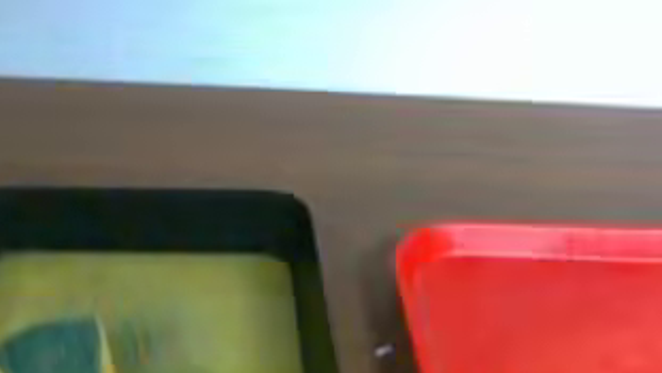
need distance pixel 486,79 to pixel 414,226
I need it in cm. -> 23.0
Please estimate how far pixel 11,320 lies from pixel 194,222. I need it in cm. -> 11.0
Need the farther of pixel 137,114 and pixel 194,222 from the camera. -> pixel 137,114
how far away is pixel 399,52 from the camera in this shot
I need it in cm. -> 60.5
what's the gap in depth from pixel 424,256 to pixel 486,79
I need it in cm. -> 21.5
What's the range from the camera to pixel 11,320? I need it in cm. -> 33.1
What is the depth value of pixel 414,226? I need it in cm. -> 44.4
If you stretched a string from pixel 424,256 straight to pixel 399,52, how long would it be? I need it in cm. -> 25.1
